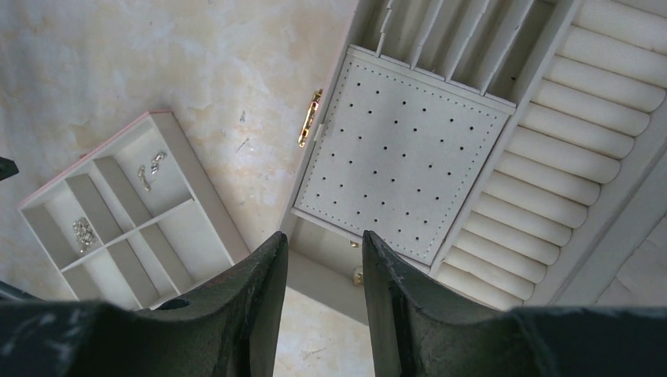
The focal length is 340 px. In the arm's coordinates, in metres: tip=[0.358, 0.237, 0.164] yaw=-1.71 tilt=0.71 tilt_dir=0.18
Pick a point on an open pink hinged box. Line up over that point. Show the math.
Open pink hinged box: pixel (409, 158)
Going straight down, the gripper lands at: (355, 201)
Error right in the image ≈ 0.032 m
Error up in the image ≈ 0.029 m
Image right, in the arm's axes = (cos(yaw), sin(yaw)) = (cos(-1.71), sin(-1.71)) = (-0.139, -0.990)
Image up, in the arm's axes = (-sin(yaw), cos(yaw)) = (0.990, -0.139)
Move = error right × image right + error up × image up = 0.032 × (-0.139, -0.990) + 0.029 × (0.990, -0.139) = (0.024, -0.036) m
New position = tip + move = (0.358, 0.237) + (0.024, -0.036) = (0.382, 0.201) m
Distance to move = √(0.024² + (-0.036)²) = 0.043 m
Lined up to begin with (within 0.02 m)? 0.043 ≥ 0.02, so no
